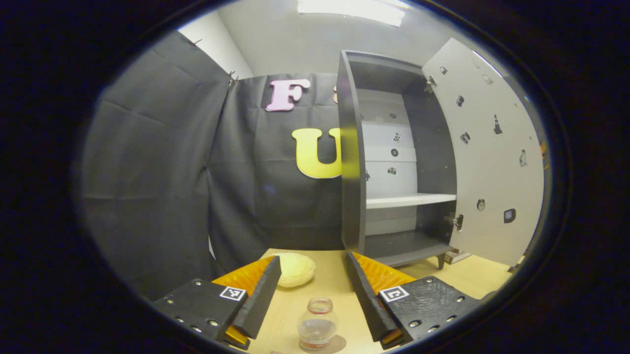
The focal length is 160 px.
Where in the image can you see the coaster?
(333, 346)

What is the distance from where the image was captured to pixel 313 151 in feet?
2.678

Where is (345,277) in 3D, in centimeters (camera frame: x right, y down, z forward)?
(11.7, 41.9, 48.2)

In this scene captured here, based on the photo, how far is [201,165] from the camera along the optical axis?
703 millimetres

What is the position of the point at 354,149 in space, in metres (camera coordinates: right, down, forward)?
(0.115, -0.103, 0.436)

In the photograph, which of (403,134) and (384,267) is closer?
(384,267)

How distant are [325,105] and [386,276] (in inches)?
39.29

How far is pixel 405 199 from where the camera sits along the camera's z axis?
404mm

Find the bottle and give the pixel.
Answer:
(318, 329)

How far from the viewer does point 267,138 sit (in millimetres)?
821

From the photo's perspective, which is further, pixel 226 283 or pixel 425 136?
pixel 425 136

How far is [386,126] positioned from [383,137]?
0.245 feet

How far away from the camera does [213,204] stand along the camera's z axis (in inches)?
29.06

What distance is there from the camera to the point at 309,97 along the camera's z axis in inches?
35.01

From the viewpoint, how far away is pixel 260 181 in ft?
2.592

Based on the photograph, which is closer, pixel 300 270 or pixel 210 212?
pixel 300 270

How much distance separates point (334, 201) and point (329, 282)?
1.482 feet

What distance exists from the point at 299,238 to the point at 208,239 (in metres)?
0.544

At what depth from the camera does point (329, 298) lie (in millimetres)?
359
